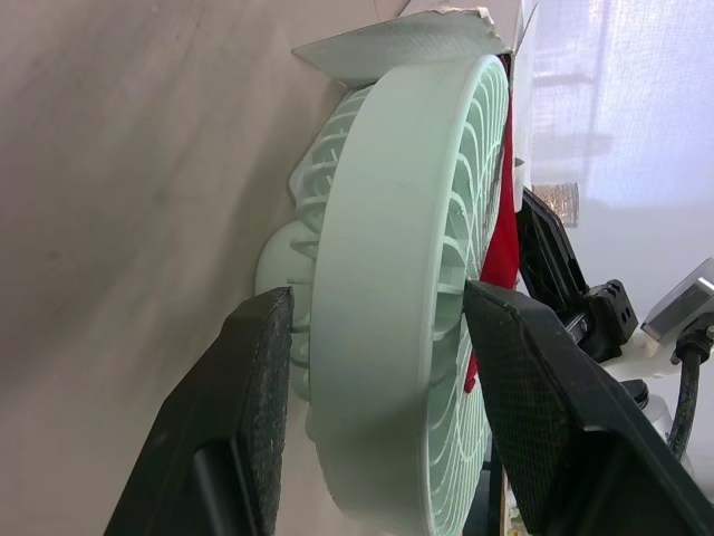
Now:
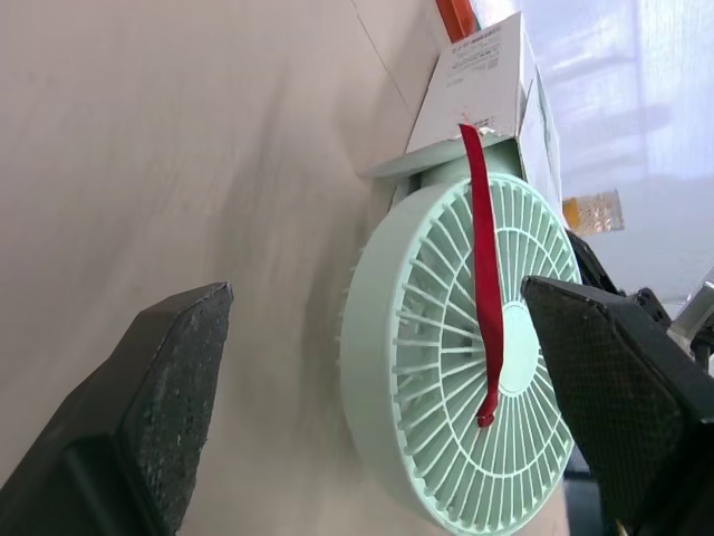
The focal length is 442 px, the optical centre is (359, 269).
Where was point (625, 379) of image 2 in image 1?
on the gripper
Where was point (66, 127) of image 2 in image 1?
out of view
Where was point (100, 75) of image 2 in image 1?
out of view
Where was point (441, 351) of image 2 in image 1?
moved
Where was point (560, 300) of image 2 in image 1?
on the gripper
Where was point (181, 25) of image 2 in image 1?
out of view
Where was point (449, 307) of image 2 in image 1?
moved
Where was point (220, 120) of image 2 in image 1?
out of view
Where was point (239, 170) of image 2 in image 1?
out of view
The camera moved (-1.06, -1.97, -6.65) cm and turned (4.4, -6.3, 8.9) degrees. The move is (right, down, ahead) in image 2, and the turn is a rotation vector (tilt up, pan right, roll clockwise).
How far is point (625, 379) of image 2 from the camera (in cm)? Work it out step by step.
Match in image 1: it moves with the camera, so can't triangulate
Depth ≈ 6.6 cm
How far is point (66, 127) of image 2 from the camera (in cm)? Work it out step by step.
Match in image 1: out of view, so can't triangulate
Depth ≈ 10.5 cm
